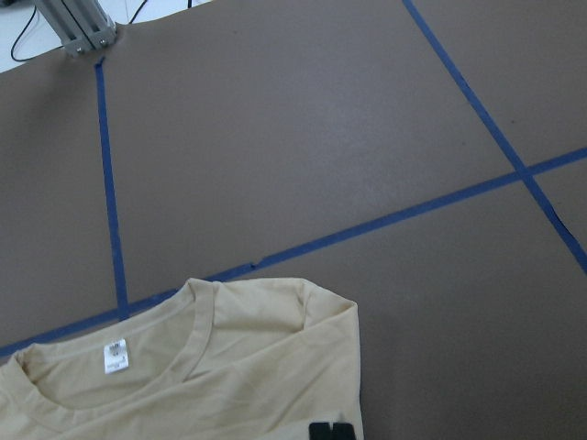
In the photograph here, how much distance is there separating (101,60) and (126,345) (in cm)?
38.6

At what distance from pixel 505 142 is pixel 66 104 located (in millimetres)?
511

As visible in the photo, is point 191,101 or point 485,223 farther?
point 191,101

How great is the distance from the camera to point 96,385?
359 millimetres

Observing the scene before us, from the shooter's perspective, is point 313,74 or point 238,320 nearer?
point 238,320

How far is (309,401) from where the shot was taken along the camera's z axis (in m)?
0.332

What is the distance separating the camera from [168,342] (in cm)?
36.5

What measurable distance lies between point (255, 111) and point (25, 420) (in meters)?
0.366

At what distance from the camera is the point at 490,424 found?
0.308m

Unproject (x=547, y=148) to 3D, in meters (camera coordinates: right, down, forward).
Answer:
(0.240, -0.066, 0.403)

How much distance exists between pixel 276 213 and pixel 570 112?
12.07 inches

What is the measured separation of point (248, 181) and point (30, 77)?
364 millimetres

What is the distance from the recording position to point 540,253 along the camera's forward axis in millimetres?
358

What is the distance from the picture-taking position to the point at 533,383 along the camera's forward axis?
0.315 m

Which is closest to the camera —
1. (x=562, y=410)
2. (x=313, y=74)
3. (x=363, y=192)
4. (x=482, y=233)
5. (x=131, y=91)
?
(x=562, y=410)

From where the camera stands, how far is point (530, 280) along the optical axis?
1.148 ft

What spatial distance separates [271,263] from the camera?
1.292 ft

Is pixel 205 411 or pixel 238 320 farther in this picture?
pixel 238 320

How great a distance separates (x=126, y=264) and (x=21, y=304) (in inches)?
4.23

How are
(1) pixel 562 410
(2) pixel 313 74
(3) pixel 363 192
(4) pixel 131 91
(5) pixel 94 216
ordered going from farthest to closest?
(4) pixel 131 91 > (2) pixel 313 74 > (5) pixel 94 216 > (3) pixel 363 192 > (1) pixel 562 410

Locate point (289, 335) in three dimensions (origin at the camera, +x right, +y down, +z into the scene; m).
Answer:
(-0.004, 0.098, 0.358)

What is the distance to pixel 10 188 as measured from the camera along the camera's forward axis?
48.1 centimetres

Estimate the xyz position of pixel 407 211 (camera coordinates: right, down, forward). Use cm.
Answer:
(10.5, -0.7, 39.5)
